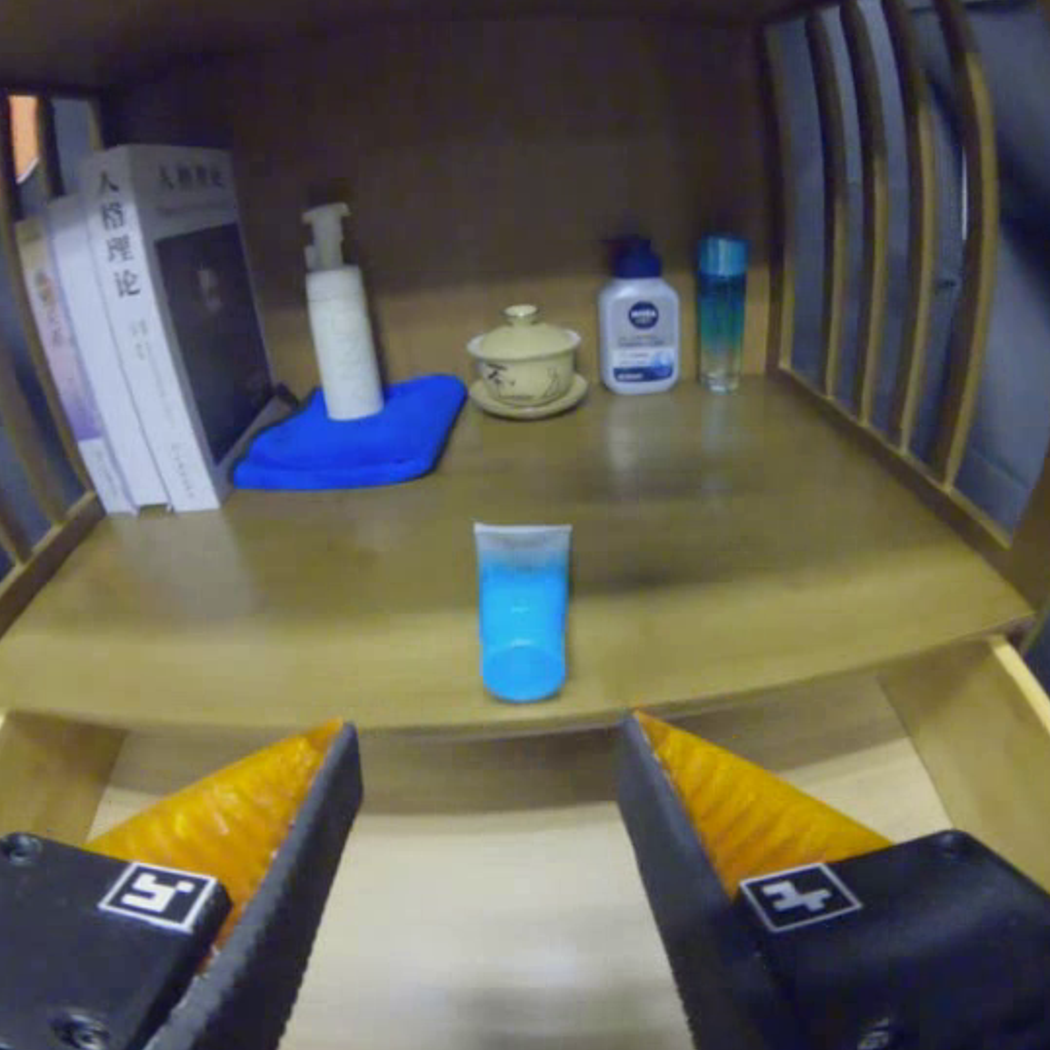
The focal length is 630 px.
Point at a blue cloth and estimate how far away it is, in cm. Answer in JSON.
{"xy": [314, 450], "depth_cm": 39.9}
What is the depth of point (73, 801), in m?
0.237
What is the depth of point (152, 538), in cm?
34.6
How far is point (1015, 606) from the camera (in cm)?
20.9
